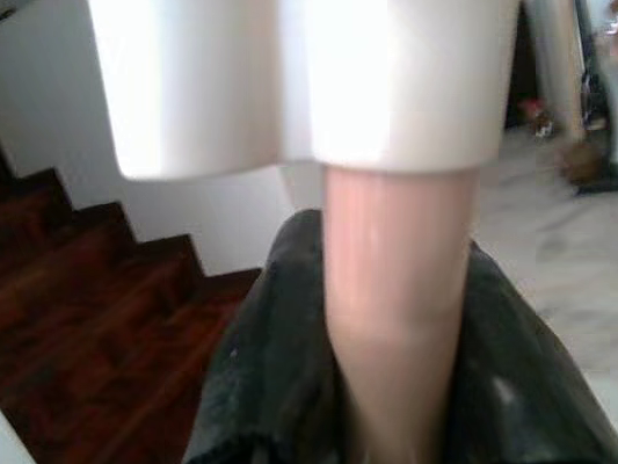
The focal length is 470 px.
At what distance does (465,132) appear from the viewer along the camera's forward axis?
0.202 ft

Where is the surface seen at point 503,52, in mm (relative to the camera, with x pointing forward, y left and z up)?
(62, -26, 24)

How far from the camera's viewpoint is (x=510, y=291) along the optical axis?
0.226 ft

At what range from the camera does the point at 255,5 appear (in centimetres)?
6.2

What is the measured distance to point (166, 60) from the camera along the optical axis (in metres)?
0.061

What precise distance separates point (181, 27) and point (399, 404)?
0.182 feet

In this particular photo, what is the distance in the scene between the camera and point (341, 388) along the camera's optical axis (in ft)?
0.197

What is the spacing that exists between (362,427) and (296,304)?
1.8 cm

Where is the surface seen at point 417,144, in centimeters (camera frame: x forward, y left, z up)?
(6.1, -1.4, 1.1)

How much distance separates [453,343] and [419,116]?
30mm

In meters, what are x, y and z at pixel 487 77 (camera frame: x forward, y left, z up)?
(0.061, -0.024, 0.020)

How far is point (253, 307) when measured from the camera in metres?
0.064

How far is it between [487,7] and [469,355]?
1.72 inches

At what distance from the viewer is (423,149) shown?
2.40 inches

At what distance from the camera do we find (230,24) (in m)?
0.061

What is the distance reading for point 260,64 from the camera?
0.212 ft

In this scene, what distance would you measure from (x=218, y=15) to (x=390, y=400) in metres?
0.054
